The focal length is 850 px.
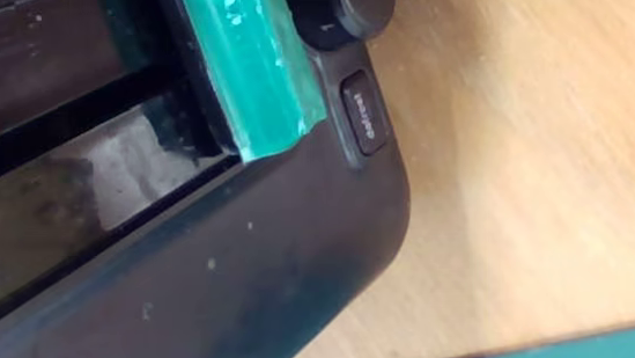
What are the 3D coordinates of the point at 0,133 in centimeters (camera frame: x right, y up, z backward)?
(-7.8, 1.1, -21.4)

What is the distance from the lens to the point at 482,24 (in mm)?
333

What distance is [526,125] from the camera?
340 mm

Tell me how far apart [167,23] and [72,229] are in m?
0.070

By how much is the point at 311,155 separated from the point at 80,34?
94 mm

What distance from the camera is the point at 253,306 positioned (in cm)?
27.3

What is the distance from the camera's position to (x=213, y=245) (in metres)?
0.261

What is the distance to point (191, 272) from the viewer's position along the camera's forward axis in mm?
253

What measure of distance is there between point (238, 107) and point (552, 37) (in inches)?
5.14

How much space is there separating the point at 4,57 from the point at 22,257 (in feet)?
0.164

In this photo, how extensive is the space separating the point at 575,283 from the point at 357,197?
0.107 metres

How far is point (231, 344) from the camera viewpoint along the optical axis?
0.266m

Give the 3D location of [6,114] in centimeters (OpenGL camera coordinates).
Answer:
(-7.7, 1.6, -21.6)

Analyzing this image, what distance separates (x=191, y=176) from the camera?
0.257 metres

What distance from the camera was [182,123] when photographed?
258mm

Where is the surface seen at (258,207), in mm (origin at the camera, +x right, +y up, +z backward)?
(-19, -9, -276)

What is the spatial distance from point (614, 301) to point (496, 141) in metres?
0.080

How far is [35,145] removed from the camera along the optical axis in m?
0.221
